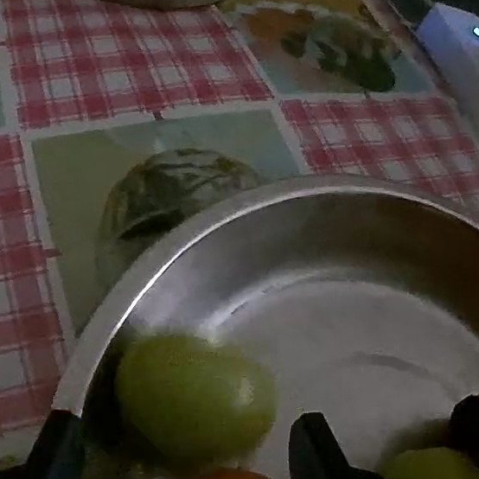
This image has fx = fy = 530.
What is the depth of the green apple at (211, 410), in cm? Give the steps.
Real size ≈ 4.4 cm
Opposite edges: (113, 378), (270, 430)
Size in the image = sqrt((270 - 113)^2 + (430 - 378)^2) = 165 px
Depth = focal length * real size / size in the image = 530 * 4.4 / 165 = 14.1 cm
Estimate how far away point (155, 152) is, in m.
0.223
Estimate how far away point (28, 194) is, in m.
0.202
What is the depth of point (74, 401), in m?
0.136
